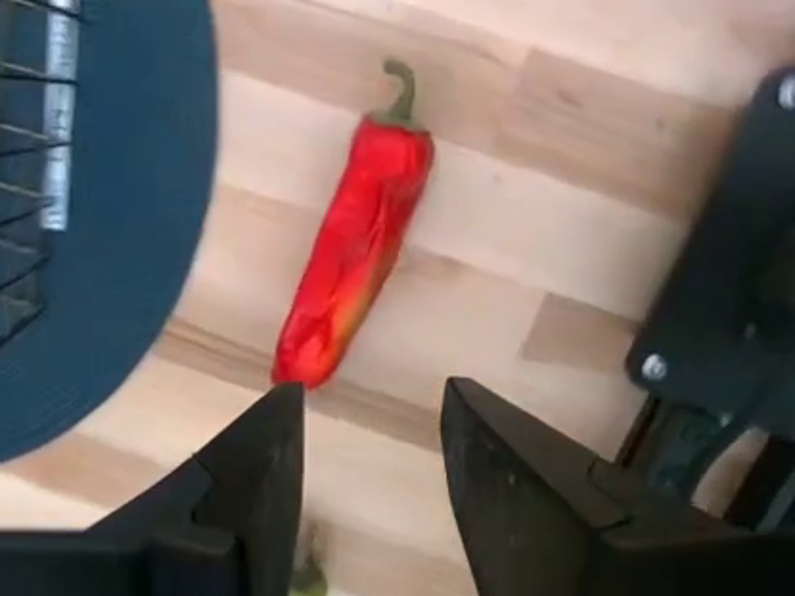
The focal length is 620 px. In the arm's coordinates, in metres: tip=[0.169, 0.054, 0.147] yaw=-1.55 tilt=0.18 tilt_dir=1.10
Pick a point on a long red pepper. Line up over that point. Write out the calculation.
Long red pepper: pixel (355, 236)
Where the gripper would land: (402, 252)
Gap right in the image ~ -0.018 m
Gap up in the image ~ 0.008 m
Image right, in the arm's axes = (cos(yaw), sin(yaw)) = (cos(-1.55), sin(-1.55)) = (0.021, -1.000)
Image up, in the arm's axes = (-sin(yaw), cos(yaw)) = (1.000, 0.021)
Move = gap right * image right + gap up * image up = -0.018 * (0.021, -1.000) + 0.008 * (1.000, 0.021) = (0.008, 0.018) m
Target = tip + move = (0.169, 0.054) + (0.008, 0.018) = (0.177, 0.072) m
Distance to move = sqrt(0.008**2 + 0.018**2) = 0.01970 m
Lined up before the move (within 0.02 m)? 0.01970 < 0.02, so yes
